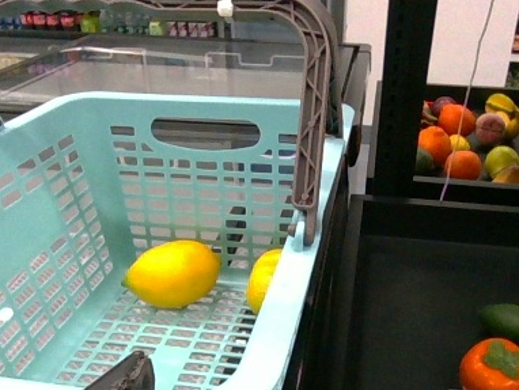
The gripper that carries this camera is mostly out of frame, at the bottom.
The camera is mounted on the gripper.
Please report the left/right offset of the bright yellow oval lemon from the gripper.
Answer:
left 5.5 inches
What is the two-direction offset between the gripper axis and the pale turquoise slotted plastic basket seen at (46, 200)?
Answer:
left 9.6 inches, down 4.7 inches
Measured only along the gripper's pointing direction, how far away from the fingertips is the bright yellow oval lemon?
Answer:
13.6 inches
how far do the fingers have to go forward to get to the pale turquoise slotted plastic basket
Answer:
13.9 inches
